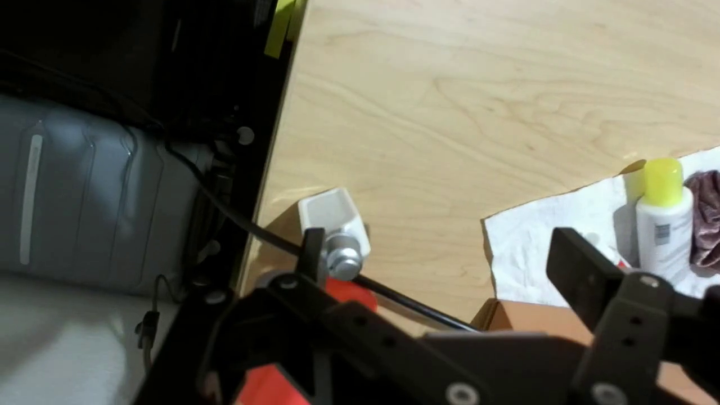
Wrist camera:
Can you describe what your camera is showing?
I see a pale wooden table with a white and silver object near its left edge, a black cable across it, a white bottle on a white cloth or paper at the right, a grey case-like object off to the left, and my black gripper in front.
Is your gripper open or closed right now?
My gripper is open, with a wide gap between its two black fingers.
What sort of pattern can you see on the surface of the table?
The tabletop has a light wood-grain pattern.
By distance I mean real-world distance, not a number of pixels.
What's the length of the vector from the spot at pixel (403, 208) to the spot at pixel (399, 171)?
26 millimetres
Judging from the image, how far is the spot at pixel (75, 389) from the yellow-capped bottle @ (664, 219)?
879 millimetres
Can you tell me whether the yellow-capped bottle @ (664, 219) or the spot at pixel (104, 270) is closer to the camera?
the yellow-capped bottle @ (664, 219)
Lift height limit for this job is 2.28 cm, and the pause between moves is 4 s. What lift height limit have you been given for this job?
The lift height limit is 2.28 cm.
